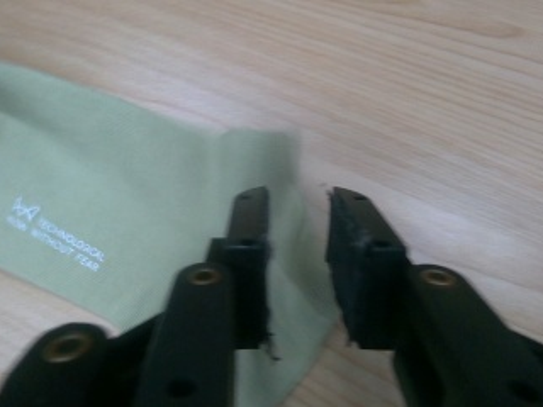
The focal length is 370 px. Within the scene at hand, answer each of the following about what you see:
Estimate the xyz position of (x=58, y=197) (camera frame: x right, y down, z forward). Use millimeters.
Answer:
(-77, -2, 130)

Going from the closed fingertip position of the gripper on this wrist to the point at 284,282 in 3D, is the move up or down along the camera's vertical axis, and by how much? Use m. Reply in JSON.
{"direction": "down", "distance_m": 0.018}

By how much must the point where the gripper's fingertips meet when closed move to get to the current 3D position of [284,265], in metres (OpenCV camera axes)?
(-0.002, 0.013, 0.003)

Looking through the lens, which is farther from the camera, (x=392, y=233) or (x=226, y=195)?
(x=226, y=195)

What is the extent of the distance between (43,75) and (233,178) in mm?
94

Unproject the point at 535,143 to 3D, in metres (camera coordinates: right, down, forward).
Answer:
(0.106, -0.024, 0.151)

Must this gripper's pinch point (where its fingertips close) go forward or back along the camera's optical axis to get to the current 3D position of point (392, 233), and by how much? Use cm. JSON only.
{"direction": "back", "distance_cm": 3.3}

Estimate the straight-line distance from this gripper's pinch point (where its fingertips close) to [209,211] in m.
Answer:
0.032

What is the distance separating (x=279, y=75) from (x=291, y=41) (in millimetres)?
19

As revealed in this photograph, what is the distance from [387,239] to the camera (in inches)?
3.03

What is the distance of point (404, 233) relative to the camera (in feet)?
0.456

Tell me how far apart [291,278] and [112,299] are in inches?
2.21

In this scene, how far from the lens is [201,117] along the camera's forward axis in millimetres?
154

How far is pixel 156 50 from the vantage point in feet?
0.540

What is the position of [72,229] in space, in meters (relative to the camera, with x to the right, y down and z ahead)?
(-0.069, 0.009, 0.125)

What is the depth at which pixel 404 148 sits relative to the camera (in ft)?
0.491

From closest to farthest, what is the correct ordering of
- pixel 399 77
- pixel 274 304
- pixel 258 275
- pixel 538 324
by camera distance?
pixel 258 275
pixel 274 304
pixel 538 324
pixel 399 77

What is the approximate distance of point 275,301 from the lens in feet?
0.358

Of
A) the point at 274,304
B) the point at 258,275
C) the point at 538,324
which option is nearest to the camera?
the point at 258,275

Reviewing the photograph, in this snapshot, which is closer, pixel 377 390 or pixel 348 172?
pixel 377 390

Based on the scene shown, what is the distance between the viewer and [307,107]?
15.5 cm

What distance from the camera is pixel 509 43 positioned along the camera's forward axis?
6.54 inches

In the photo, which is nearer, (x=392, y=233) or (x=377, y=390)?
(x=392, y=233)

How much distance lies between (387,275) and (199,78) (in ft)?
0.401

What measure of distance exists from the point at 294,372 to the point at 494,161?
4.48 inches

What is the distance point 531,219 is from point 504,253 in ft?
0.060

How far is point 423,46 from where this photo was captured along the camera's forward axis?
0.165m
